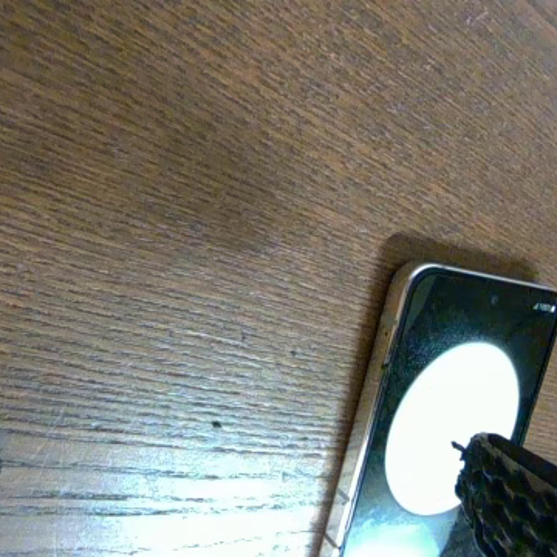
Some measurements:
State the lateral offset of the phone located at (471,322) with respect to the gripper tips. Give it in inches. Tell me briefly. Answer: 2.7 in to the right to line up with the phone located at (471,322).
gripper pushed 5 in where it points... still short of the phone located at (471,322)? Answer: no
